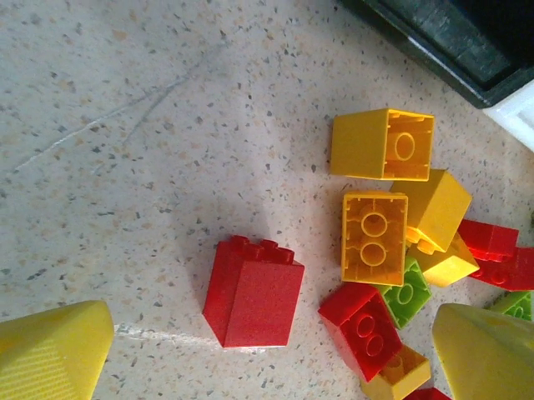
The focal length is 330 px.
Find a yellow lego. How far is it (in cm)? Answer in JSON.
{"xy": [385, 143], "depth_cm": 14.3}
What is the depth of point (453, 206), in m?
0.186
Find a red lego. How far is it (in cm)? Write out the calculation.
Location: (256, 278)
Edge pixels: (241, 346), (264, 240)
Size in the image = √((264 − 241)² + (346 − 240)²) = 108 px
Real size ≈ 4.9 cm
Distance = focal length × real size ÷ size in the image = 330 × 4.9 ÷ 108 = 15.0 cm
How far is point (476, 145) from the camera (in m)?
0.239
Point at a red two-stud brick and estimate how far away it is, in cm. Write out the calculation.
Location: (490, 242)
Edge pixels: (461, 237), (514, 247)
Size in the image = √((514 − 461)² + (247 − 237)²) = 54 px
Real size ≈ 3.5 cm
Distance = focal length × real size ÷ size in the image = 330 × 3.5 ÷ 54 = 21.4 cm
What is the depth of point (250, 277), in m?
0.135
